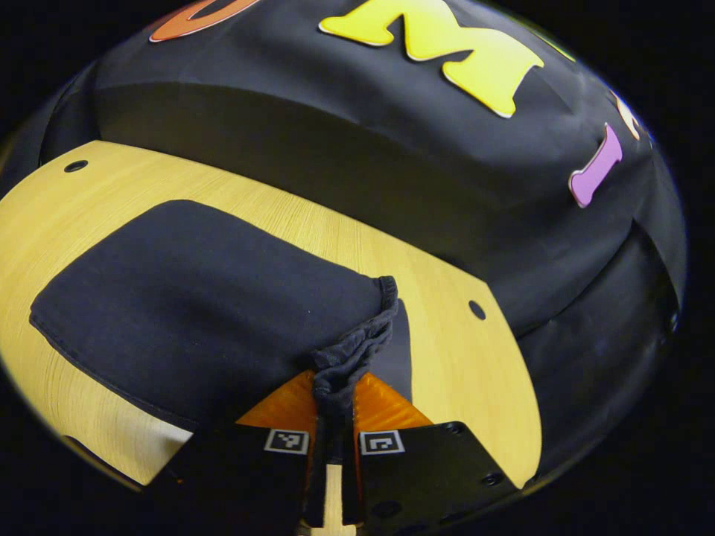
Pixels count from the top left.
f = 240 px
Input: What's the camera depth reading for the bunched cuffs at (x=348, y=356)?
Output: 151mm
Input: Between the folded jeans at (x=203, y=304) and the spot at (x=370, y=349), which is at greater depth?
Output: The spot at (x=370, y=349)
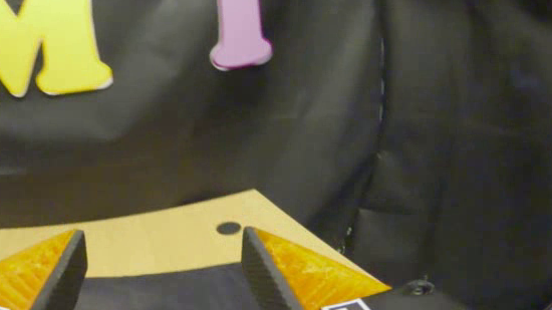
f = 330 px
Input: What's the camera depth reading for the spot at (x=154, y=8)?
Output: 602mm
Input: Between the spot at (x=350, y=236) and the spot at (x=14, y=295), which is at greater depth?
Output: The spot at (x=350, y=236)
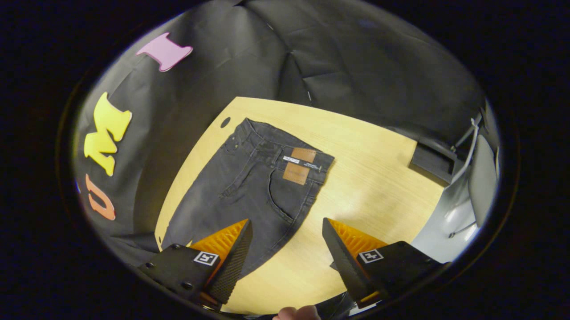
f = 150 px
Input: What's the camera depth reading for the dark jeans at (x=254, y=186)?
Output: 253mm
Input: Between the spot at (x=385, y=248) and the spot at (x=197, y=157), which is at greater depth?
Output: The spot at (x=197, y=157)
